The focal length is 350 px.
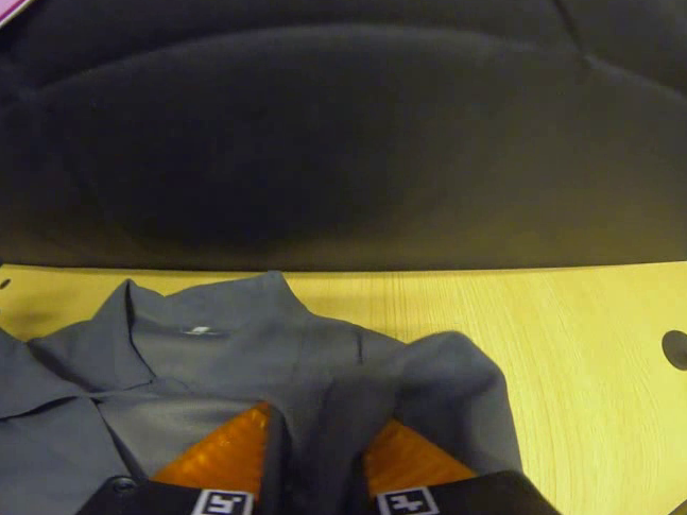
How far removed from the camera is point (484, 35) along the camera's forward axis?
124 millimetres

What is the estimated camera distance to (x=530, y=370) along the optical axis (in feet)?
0.721

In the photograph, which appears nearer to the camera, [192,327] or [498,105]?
[498,105]

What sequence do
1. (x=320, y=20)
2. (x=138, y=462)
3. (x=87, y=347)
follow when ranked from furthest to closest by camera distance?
(x=87, y=347) > (x=138, y=462) > (x=320, y=20)

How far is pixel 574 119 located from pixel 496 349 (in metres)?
0.196

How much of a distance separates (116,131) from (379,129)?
6.67 inches

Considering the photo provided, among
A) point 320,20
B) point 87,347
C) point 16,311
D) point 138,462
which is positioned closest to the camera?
point 320,20

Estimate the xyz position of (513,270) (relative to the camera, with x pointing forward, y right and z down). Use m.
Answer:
(0.311, 0.171, 0.014)

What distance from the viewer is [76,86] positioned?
136mm

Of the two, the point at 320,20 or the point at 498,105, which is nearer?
the point at 320,20

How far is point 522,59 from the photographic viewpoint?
0.133 meters

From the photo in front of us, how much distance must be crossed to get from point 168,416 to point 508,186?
29.6 centimetres

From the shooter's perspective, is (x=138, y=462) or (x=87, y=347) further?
(x=87, y=347)

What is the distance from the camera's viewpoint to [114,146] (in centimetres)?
18.3

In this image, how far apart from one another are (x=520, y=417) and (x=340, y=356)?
0.143 meters

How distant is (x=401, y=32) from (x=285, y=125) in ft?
0.294

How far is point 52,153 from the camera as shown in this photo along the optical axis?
180mm

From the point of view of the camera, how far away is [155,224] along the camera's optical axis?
10.28 inches

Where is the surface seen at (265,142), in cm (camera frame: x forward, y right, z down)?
(19.1, -4.5, -7.9)

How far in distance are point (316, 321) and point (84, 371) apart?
212 millimetres

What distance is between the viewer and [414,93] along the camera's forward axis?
160 millimetres

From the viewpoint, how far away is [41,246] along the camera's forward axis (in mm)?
304

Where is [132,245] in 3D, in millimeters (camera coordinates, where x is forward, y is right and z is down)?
(293, -210, -13)
